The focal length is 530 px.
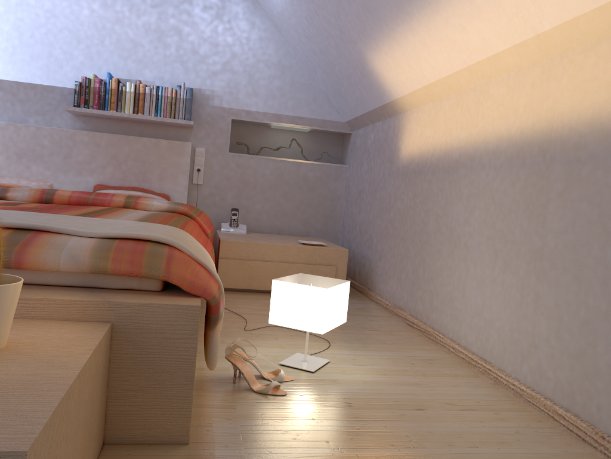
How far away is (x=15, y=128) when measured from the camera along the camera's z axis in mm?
3877

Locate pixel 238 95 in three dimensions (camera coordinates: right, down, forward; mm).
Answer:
(-541, -1080, 4266)

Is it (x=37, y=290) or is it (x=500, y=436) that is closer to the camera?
(x=37, y=290)

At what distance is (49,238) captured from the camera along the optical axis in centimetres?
139

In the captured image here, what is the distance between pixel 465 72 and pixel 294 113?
210cm

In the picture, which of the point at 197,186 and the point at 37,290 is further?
the point at 197,186

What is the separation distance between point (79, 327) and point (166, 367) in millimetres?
233

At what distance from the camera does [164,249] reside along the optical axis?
146cm

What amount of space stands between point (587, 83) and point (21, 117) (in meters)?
3.81

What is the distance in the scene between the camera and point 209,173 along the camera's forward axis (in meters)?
4.27

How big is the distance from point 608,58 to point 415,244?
1.51m

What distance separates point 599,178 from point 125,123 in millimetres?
3452

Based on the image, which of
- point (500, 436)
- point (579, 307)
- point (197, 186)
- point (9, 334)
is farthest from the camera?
point (197, 186)

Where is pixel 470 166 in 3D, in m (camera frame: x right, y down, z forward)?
(0.76, -0.29, 2.45)

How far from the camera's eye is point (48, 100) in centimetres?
400

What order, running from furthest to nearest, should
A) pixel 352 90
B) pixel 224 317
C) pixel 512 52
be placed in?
pixel 352 90
pixel 224 317
pixel 512 52

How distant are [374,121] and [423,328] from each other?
1.72 metres

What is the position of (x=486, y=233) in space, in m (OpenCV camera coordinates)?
(0.77, 0.02, 2.26)

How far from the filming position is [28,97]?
397 centimetres

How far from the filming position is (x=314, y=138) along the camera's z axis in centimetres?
472

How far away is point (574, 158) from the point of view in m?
1.77

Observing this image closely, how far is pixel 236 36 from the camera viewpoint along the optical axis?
13.9ft

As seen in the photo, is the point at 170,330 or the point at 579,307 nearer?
the point at 170,330
